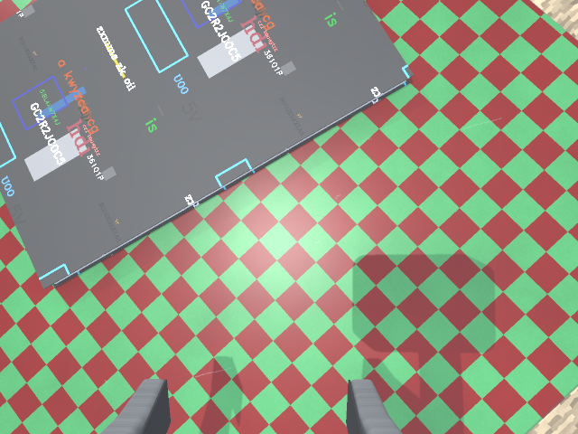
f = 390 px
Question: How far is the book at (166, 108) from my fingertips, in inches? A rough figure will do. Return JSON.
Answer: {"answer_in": 6}

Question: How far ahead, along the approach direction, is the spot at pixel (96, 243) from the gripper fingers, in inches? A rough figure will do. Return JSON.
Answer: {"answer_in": 3}

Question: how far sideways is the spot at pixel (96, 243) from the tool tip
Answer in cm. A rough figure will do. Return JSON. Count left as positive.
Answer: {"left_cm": 9}

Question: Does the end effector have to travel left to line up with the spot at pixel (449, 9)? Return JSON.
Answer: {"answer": false}

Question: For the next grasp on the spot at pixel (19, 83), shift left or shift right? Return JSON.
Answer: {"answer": "left"}

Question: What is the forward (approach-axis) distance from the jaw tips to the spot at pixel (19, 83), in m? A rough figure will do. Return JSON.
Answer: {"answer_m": 0.12}

